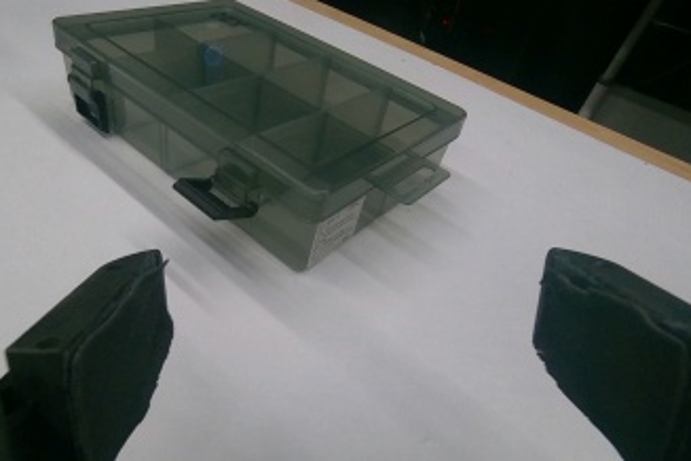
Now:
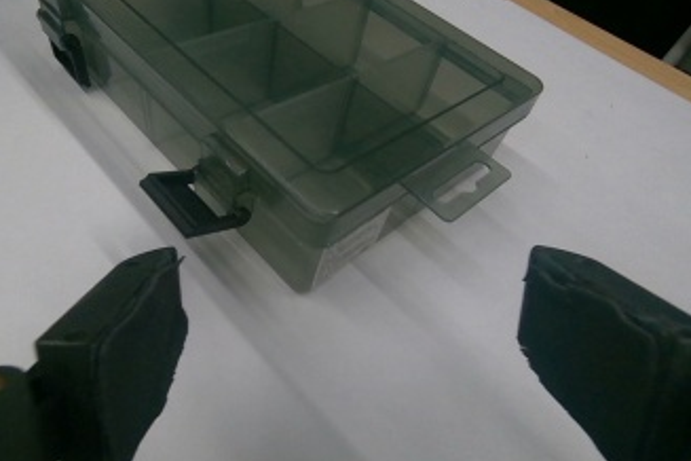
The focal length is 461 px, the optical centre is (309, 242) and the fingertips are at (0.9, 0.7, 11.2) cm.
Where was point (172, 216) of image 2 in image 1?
[200, 205]
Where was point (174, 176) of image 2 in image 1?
[197, 182]
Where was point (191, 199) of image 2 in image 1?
[212, 196]
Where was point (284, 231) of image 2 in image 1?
[285, 216]
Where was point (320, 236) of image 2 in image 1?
[316, 212]
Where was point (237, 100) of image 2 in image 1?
[244, 126]
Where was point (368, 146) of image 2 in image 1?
[342, 154]
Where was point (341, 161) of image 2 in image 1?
[323, 163]
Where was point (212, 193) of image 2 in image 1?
[226, 194]
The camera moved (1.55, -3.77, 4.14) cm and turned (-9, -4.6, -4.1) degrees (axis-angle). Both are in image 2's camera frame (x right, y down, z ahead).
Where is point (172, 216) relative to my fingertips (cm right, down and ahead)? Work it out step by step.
Match in image 1: (200, 205)
Lens distortion: small
With the camera's turn undone = (200, 205) rotated by (9, 4.6, 4.1) degrees = (242, 125)
Shift in y = 125 − 216 = -91 px
Pixels from centre = 125 − 242 = -117 px
Depth = (focal length × move down − pixels from centre × move ahead) / shift = (461 × (-3.77) − (-117) × 4.14) / (-91) = (-1737.97 − (-484.38)) / (-91) = -1253.59 / (-91) = 13.8 cm
Right of the camera = (x − centre x) × depth / focal length = (172 − 309) × 13.8 / 461 = -4.1 cm
Down from the camera = (y − centre y) × depth / focal length = (216 − 242) × 13.8 / 461 = -0.8 cm
Offset = (right, down, depth) − fingertips = (-4.1, -0.8, 13.8) − (0.9, 0.7, 11.2) = (-5.0, -1.5, 2.6) cm
Between the fingers? no
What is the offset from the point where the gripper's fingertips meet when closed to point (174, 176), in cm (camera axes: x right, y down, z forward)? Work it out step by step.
Match in image 1: (197, 182)
Lens distortion: small
With the camera's turn undone = (197, 182) rotated by (9, 4.6, 4.1) degrees = (240, 101)
Shift in y = 101 − 176 = -75 px
Pixels from centre = 101 − 242 = -141 px
Depth = (focal length × move down − pixels from centre × move ahead) / shift = (461 × (-3.77) − (-141) × 4.14) / (-75) = (-1737.97 − (-583.74)) / (-75) = -1154.23 / (-75) = 15.4 cm
Right of the camera = (x − centre x) × depth / focal length = (174 − 309) × 15.4 / 461 = -4.5 cm
Down from the camera = (y − centre y) × depth / focal length = (176 − 242) × 15.4 / 461 = -2.2 cm
Offset = (right, down, depth) − fingertips = (-4.5, -2.2, 15.4) − (0.9, 0.7, 11.2) = (-5.4, -2.9, 4.2) cm
Between the fingers? no
